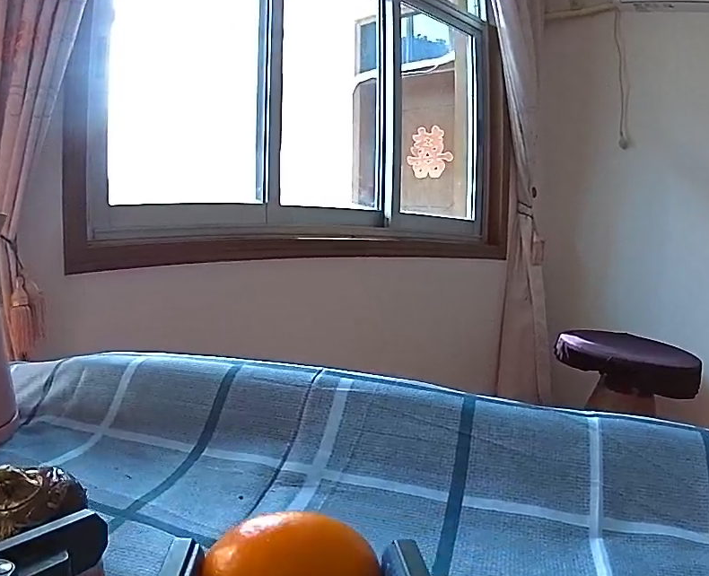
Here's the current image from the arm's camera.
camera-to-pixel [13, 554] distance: 11.0 centimeters
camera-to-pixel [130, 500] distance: 34.2 centimeters
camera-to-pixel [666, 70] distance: 208.8 centimeters
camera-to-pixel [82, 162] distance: 114.2 centimeters
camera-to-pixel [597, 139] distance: 236.9 centimeters
